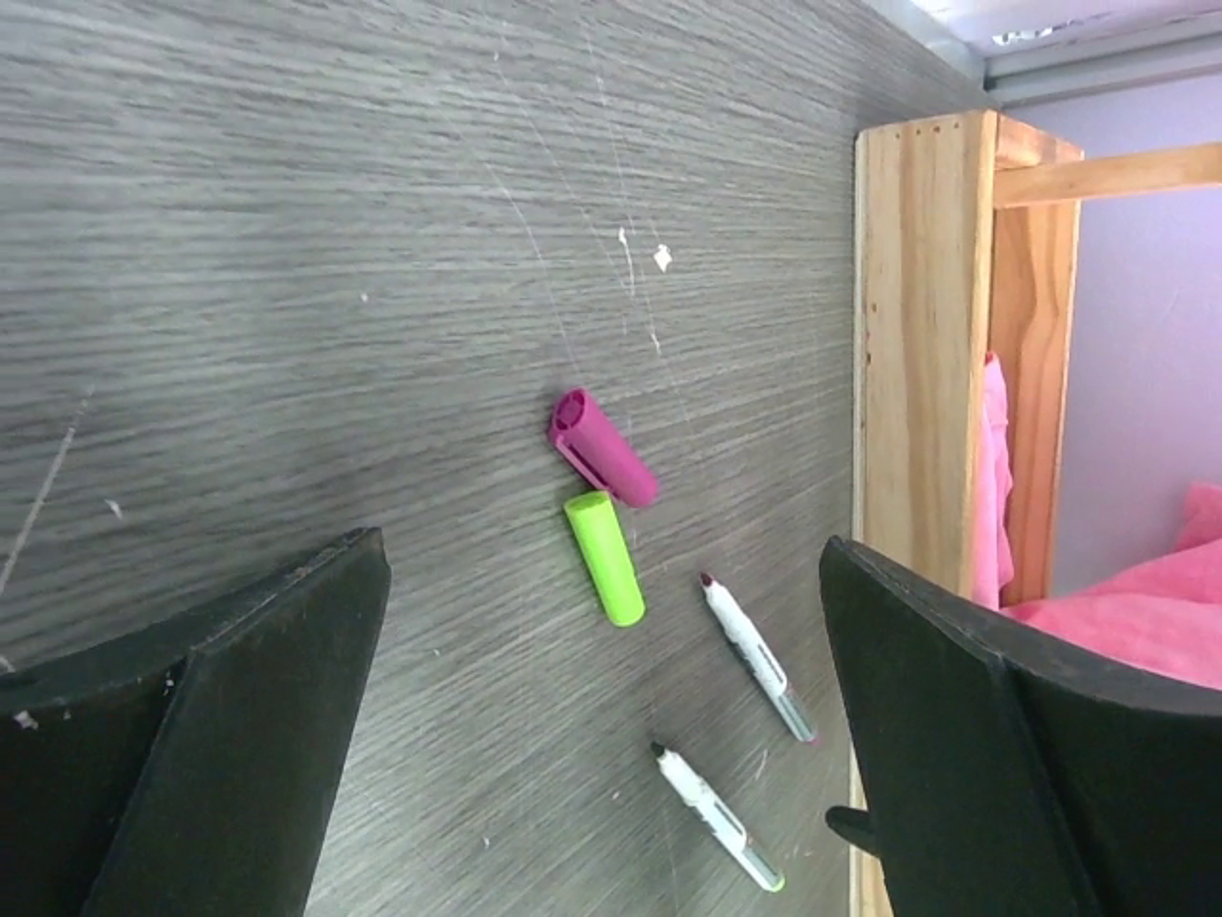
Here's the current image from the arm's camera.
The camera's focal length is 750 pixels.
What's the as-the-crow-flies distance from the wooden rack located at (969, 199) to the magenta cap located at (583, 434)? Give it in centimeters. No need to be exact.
around 21 cm
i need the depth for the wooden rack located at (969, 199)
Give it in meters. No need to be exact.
around 0.29 m
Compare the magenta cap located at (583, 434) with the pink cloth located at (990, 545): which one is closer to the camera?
the magenta cap
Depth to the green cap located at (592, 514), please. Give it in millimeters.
around 189 mm
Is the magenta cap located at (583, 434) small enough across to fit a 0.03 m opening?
yep
